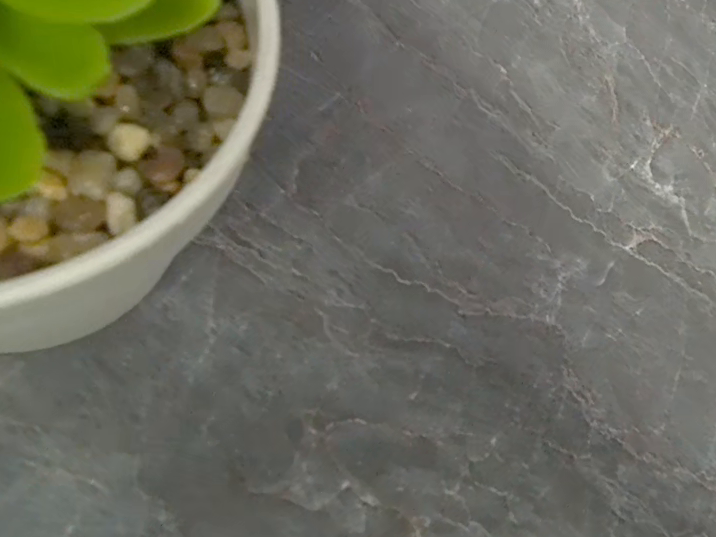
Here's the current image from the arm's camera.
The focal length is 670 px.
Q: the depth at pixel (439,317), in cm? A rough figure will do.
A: ~21 centimeters
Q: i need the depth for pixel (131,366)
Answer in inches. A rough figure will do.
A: ~7 inches
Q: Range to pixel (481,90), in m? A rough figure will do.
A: ~0.23 meters
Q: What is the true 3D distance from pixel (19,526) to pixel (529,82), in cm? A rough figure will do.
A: ~18 centimeters
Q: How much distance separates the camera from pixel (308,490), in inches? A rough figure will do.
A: ~7 inches
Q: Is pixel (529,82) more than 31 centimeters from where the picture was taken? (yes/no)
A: no
